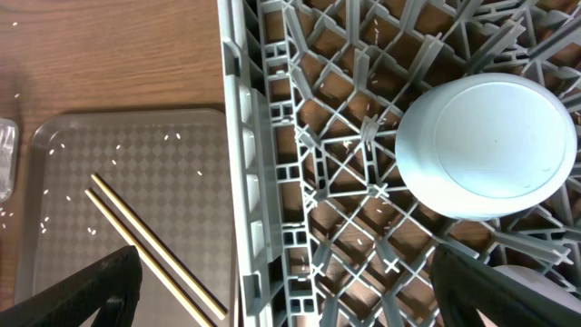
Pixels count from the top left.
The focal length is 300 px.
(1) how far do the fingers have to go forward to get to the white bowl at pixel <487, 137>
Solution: Something like 11.7 cm.
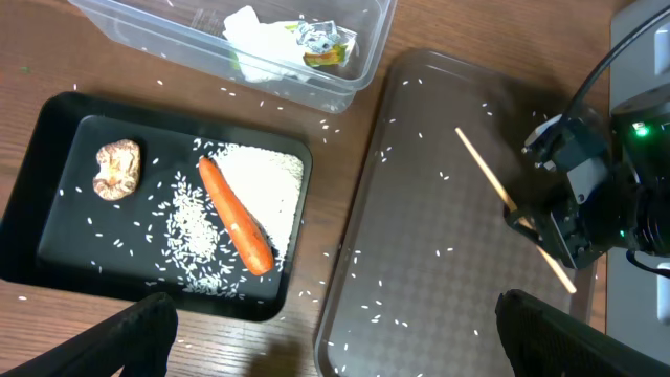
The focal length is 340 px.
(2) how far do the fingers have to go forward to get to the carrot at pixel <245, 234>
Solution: Something like 22.1 cm.
